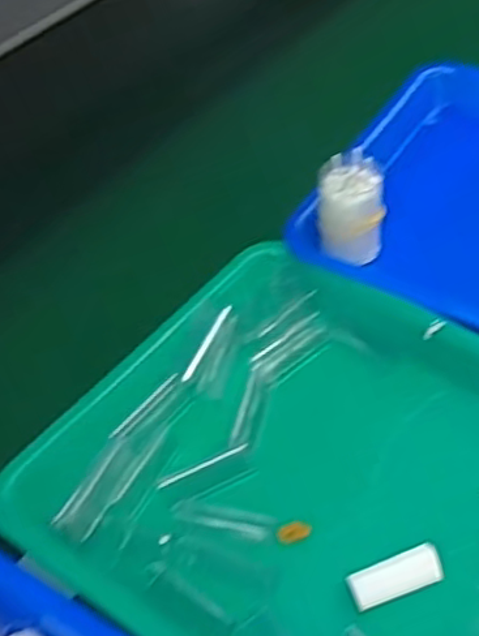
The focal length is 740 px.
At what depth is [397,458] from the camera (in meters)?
0.419

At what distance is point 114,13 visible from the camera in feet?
3.409

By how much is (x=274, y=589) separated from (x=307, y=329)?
0.167m

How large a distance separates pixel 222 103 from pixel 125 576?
32.54 inches

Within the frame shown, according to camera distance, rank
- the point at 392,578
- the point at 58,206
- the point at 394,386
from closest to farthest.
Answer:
the point at 392,578 < the point at 394,386 < the point at 58,206

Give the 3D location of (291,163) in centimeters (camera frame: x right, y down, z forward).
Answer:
(7.7, -21.3, 108.9)

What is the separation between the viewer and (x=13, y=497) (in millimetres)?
401

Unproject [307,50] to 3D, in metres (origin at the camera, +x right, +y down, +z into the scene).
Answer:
(0.096, -0.355, 1.062)

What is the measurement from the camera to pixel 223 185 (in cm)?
109.3

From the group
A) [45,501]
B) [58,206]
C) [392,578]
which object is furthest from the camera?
[58,206]

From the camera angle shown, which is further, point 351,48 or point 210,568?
point 351,48

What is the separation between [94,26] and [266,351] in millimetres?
713

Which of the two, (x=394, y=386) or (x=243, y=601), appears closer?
(x=243, y=601)

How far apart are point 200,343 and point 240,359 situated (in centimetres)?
2.7

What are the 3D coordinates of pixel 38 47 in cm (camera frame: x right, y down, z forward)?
(-23.9, -32.2, 100.9)

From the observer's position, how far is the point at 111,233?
1.057 m

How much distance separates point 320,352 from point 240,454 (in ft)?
0.273

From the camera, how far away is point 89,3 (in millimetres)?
1035

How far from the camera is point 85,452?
0.424 meters

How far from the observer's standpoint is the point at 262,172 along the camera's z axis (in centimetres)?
109.5

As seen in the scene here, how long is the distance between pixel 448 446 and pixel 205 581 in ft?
0.523

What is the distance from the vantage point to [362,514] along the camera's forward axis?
1.312 ft

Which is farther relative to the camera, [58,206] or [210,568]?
[58,206]
